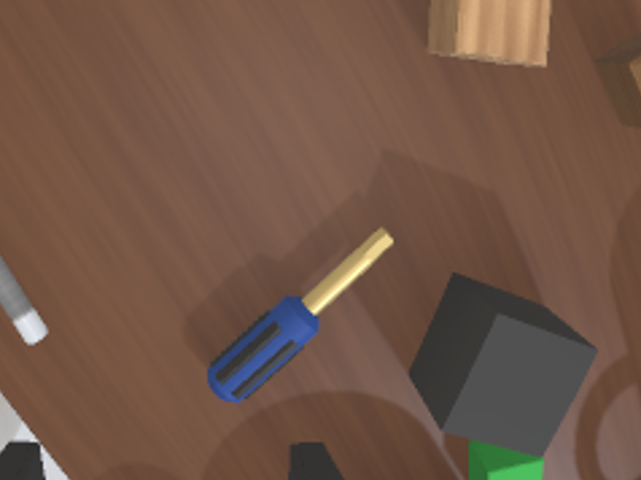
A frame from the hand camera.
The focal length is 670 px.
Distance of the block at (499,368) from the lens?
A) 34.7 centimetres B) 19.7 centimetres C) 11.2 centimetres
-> B
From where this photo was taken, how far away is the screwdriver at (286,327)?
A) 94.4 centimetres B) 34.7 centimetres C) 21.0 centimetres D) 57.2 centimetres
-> C
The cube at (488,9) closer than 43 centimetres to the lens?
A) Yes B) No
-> A
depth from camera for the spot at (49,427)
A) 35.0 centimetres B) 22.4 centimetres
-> B
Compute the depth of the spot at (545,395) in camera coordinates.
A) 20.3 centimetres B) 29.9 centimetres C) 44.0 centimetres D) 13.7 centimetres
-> A
